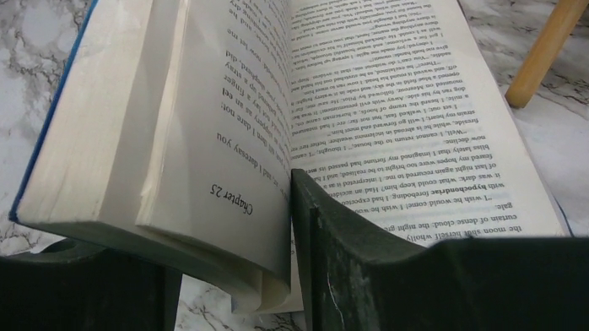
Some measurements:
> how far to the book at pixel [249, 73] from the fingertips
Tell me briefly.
From the end effector fingertips to the book at pixel [249, 73] it is 4.9 centimeters.
